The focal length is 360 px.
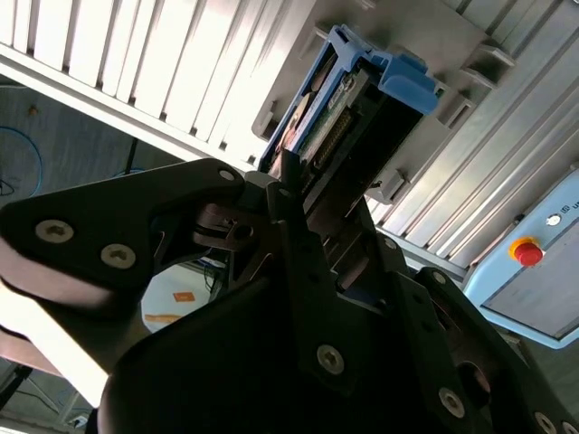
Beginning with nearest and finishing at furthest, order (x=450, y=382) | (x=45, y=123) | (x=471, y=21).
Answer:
(x=450, y=382) < (x=471, y=21) < (x=45, y=123)

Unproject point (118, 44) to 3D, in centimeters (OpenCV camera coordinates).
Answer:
(-18.8, -18.9, 39.3)

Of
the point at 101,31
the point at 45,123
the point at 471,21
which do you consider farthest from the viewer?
the point at 45,123

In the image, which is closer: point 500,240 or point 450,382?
point 450,382

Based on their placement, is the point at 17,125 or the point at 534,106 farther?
the point at 17,125

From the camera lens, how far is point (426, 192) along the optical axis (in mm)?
467

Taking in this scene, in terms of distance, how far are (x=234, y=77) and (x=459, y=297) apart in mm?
362

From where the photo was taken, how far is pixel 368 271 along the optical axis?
4.75 inches

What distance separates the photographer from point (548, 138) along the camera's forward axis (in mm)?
421

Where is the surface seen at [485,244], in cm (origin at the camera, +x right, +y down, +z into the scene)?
(27.9, 4.2, 50.5)

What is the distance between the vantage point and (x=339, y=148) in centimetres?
13.0

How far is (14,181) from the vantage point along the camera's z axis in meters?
1.442

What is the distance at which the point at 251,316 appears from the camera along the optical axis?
0.077 metres

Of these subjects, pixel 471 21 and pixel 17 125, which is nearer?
pixel 471 21

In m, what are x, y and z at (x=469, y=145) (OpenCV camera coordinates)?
(0.218, -0.084, 0.430)

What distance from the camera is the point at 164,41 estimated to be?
389 mm

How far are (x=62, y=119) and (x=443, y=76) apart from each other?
53.46 inches

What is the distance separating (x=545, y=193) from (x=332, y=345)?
0.503 meters

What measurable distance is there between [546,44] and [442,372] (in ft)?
1.416

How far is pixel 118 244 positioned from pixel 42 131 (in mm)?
1562

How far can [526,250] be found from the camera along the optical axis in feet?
1.457

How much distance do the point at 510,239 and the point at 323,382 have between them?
1.568ft

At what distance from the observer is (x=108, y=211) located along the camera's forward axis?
8.1cm
